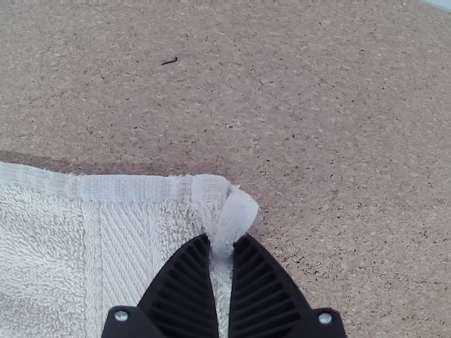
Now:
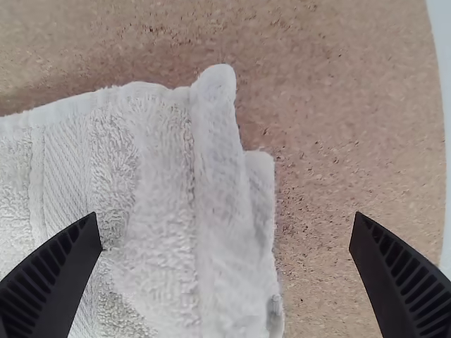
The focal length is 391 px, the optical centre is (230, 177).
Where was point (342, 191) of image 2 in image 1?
out of view
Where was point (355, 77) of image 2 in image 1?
out of view
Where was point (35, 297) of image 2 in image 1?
on the gripper
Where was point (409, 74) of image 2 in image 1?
out of view
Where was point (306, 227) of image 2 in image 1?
out of view
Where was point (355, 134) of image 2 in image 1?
out of view
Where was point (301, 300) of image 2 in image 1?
out of view
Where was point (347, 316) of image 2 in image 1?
out of view
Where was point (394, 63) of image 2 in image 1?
out of view
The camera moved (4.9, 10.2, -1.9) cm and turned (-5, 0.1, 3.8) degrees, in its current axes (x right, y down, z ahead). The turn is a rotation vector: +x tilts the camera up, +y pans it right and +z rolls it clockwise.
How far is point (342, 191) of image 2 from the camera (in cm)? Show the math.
Match in image 1: out of view, so can't triangulate
Estimated depth ≈ 15.0 cm
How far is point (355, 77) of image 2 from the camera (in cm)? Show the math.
Match in image 1: out of view, so can't triangulate
Estimated depth ≈ 14.9 cm
